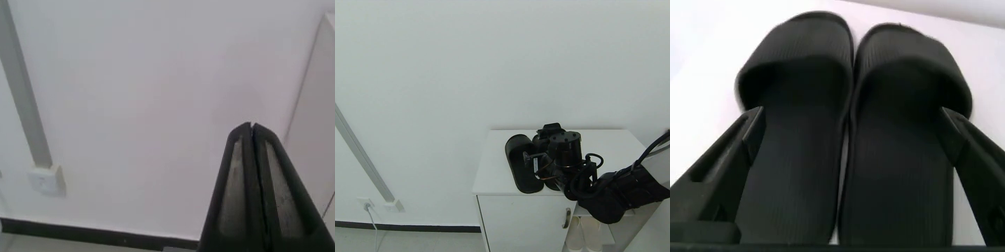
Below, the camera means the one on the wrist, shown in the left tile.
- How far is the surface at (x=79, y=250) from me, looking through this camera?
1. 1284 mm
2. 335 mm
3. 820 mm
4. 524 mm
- 3
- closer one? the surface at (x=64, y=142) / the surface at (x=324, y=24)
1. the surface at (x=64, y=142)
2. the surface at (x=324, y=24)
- 2
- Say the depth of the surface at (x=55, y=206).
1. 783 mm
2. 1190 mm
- 1
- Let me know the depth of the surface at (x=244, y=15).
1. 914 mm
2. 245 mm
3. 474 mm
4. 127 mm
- 3
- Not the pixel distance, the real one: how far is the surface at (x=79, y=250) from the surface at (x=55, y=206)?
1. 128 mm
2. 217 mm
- 1
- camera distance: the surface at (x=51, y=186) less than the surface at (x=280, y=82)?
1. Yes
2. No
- 2
